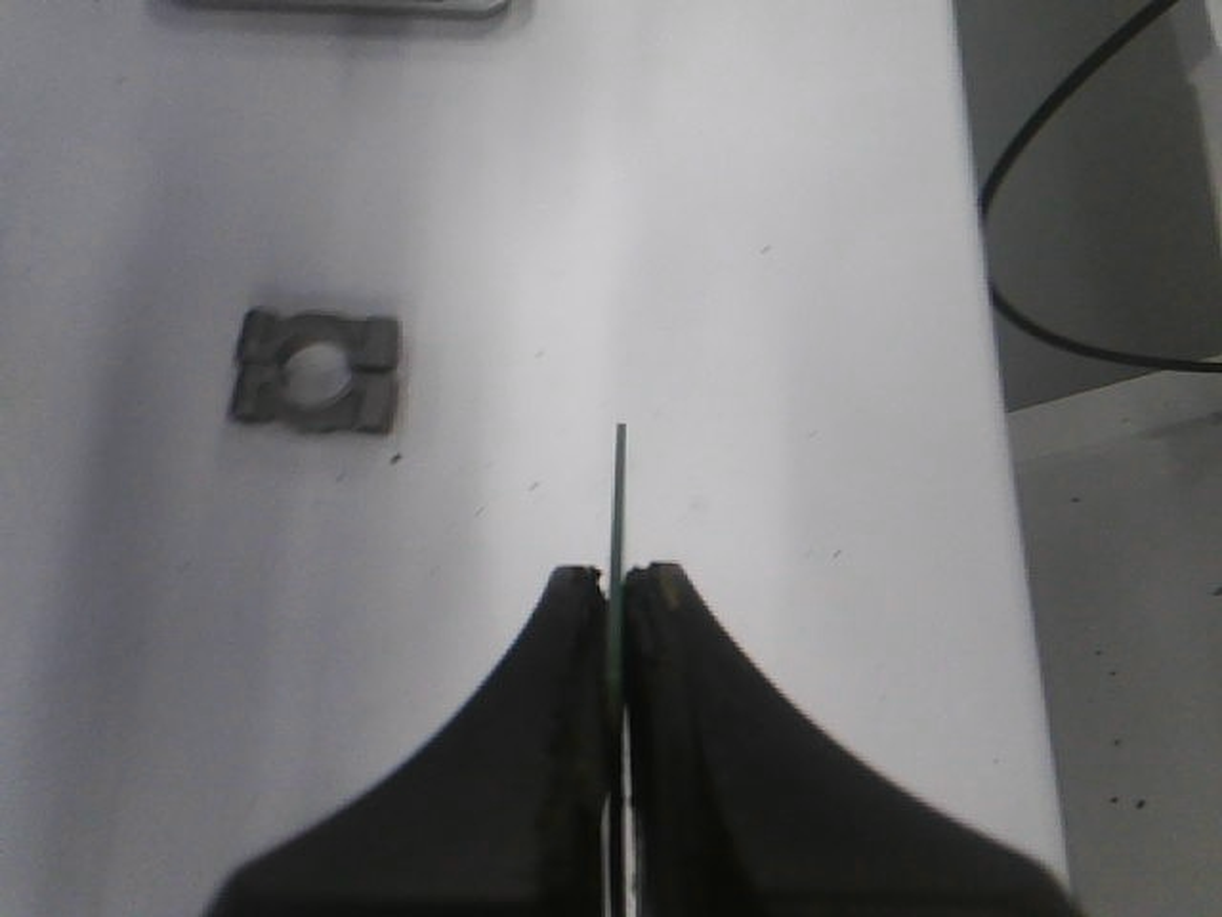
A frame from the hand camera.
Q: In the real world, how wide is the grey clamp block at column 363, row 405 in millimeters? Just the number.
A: 53
